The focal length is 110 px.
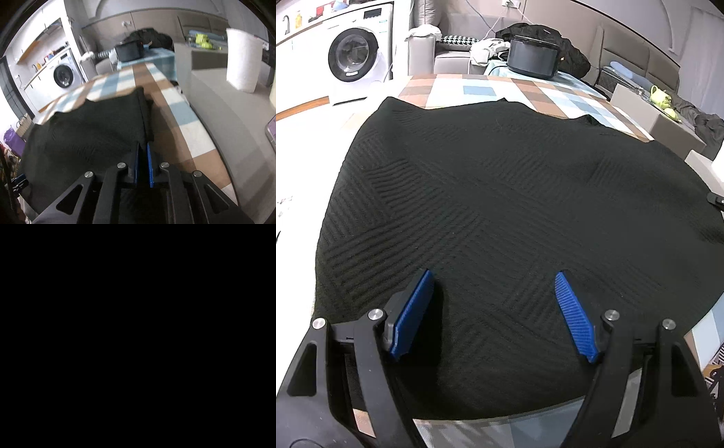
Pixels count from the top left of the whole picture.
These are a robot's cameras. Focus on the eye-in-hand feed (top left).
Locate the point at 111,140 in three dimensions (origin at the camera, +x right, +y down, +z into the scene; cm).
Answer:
(-5.3, 3.9, 17.8)

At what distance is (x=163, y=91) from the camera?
268mm

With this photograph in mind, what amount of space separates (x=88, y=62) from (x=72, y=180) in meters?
1.80

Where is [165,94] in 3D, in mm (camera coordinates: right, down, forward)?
(61, -59, 256)

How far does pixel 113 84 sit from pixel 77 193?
1.370ft

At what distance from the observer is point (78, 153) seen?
0.17 meters

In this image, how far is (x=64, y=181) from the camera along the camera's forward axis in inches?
5.36

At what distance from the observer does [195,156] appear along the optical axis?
0.14 meters

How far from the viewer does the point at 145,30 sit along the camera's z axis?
1531mm

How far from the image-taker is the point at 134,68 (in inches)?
19.06

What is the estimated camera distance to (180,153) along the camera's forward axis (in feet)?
0.48

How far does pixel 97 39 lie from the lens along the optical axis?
1.83 m

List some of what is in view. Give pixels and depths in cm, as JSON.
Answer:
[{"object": "garment", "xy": [97, 124], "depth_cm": 22.0}]

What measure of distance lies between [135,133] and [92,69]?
1.79m

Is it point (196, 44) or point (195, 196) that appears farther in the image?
point (196, 44)

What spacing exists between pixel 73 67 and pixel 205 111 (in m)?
2.23

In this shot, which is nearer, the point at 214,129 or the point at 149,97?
the point at 214,129

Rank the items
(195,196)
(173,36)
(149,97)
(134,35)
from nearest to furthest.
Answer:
(195,196)
(149,97)
(134,35)
(173,36)
